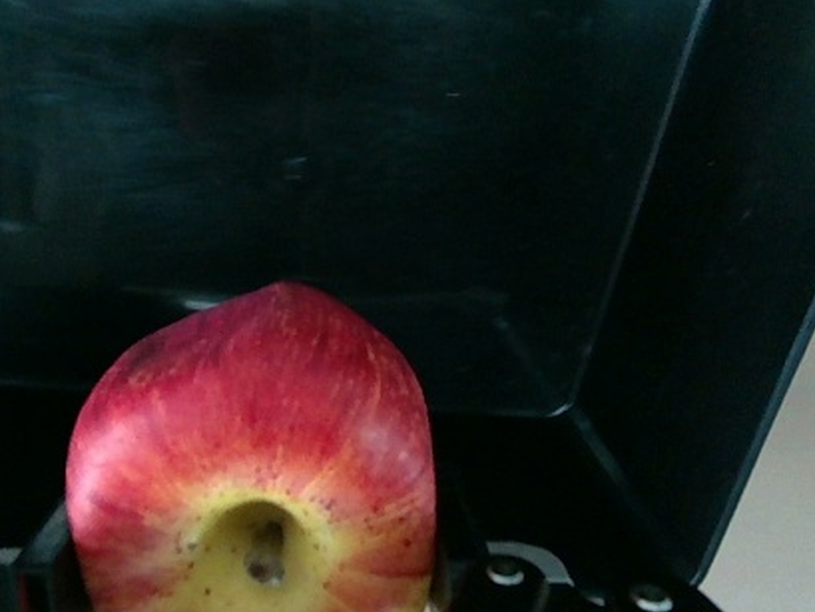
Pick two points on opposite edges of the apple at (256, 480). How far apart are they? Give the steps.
Actual span ≈ 6.3 cm
Edges: (66, 480), (435, 480)
Span in pixels = 435 - 66 = 369 px
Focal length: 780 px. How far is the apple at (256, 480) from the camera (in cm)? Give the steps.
Depth = focal length * actual span / span in pixels = 780 * 6.3 / 369 = 13.3 cm
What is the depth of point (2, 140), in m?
0.289
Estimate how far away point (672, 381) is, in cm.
30.3
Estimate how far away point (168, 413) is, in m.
0.127
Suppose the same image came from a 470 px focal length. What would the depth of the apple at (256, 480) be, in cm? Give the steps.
Depth = focal length * actual span / span in pixels = 470 * 6.3 / 369 = 8.0 cm
